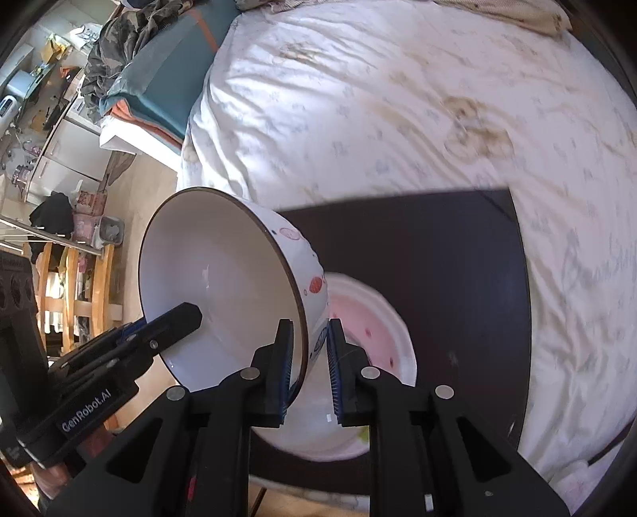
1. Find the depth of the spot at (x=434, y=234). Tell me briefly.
Approximately 25.3 cm.
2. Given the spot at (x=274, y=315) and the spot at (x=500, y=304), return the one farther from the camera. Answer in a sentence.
The spot at (x=500, y=304) is deeper.
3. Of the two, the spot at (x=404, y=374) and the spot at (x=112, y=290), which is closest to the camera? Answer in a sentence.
The spot at (x=404, y=374) is nearer the lens.
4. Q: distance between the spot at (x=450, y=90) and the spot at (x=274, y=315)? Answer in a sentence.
I get 40.7 cm.
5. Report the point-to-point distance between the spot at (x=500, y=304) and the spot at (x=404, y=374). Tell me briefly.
Approximately 13.7 cm.
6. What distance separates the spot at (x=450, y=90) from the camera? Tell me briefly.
Somewhere near 26.4 cm.
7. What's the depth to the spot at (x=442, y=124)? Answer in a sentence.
I'd estimate 26.9 cm.
